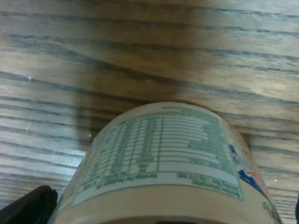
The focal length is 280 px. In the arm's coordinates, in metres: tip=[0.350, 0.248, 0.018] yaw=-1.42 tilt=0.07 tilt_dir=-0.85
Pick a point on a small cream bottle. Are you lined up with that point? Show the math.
Small cream bottle: at (161, 153)
Going straight down, the gripper lands at: (180, 162)
Gap right in the picture ≈ -0.006 m
Gap up in the picture ≈ 0.027 m
Picture right, in the arm's axes = (cos(yaw), sin(yaw)) = (cos(-1.42), sin(-1.42)) = (0.150, -0.989)
Picture up, in the arm's axes = (-sin(yaw), cos(yaw)) = (0.989, 0.150)
Move = gap right · picture right + gap up · picture up = -0.006 · (0.150, -0.989) + 0.027 · (0.989, 0.150) = (0.026, 0.010) m
Target = tip + move = (0.350, 0.248) + (0.026, 0.010) = (0.376, 0.258) m
Length of the move = √(0.026² + 0.010²) = 0.028 m
Lined up (within 0.02 m)? 0.028 ≥ 0.02, so no
